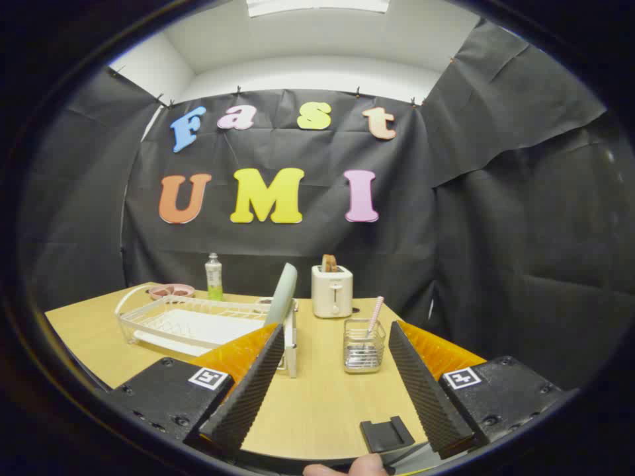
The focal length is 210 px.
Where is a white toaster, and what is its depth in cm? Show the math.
Position in the image: (332, 291)
Endpoints: (311, 291), (352, 291)
Size in pixels = 352 − 311 = 41 px
Real size ≈ 12.7 cm
Distance = focal length × real size ÷ size in pixels = 210 × 12.7 ÷ 41 = 65.0 cm
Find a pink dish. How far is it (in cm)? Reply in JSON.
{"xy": [170, 290], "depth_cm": 66.2}
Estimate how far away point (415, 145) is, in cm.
108.9
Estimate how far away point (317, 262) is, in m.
0.988
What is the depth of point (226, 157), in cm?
89.0
